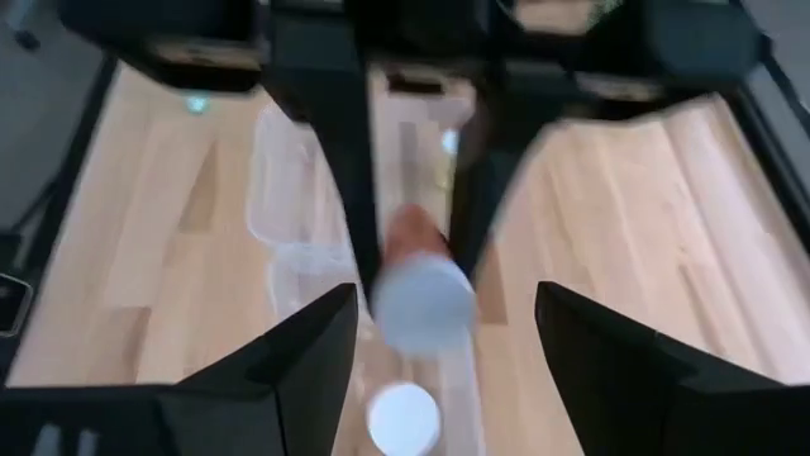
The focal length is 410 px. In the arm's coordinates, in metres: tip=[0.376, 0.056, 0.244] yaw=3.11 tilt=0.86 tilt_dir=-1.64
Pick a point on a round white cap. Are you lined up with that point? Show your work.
Round white cap: at (403, 419)
Spot straight below the gripper: (451, 302)
Gap right in the picture: about -0.008 m
Gap up in the picture: about -0.015 m
Picture right, in the arm's axes = (cos(yaw), sin(yaw)) = (cos(3.11), sin(3.11)) = (-1.000, 0.032)
Picture up, in the arm's axes = (-sin(yaw), cos(yaw)) = (-0.032, -1.000)
Move = gap right * picture right + gap up * picture up = -0.008 * (-1.000, 0.032) + (-0.015) * (-0.032, -1.000) = (0.008, 0.015) m
Goal = tip + move = (0.376, 0.056) + (0.008, 0.015) = (0.384, 0.071) m
Length of the move = sqrt(0.008^2 + 0.015^2) = 0.017 m
Lined up (within 0.02 m)? 0.017 < 0.02, so yes
